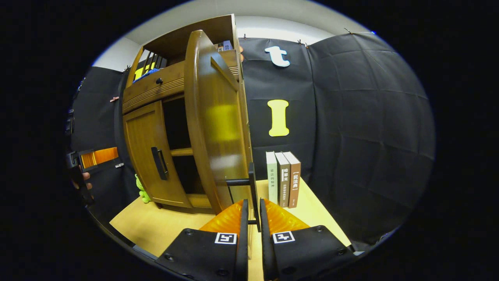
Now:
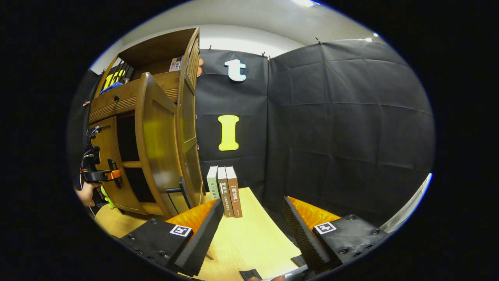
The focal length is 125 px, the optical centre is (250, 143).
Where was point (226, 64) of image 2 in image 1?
[266, 50]
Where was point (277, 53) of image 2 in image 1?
[313, 41]
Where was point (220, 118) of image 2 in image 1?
[269, 102]
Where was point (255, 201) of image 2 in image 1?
[307, 190]
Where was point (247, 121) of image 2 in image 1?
[296, 106]
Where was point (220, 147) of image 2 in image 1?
[271, 133]
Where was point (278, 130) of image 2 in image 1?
[328, 116]
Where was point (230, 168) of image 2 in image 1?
[289, 153]
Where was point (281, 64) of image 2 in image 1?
[321, 51]
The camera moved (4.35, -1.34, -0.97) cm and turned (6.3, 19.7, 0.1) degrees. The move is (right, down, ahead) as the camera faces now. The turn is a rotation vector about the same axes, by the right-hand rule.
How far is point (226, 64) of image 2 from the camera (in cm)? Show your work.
In image 1: (266, 50)
Lens distortion: too large to triangulate
Depth ≈ 59.3 cm
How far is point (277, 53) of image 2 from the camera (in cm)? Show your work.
In image 1: (313, 41)
Lens distortion: too large to triangulate
Depth ≈ 75.3 cm
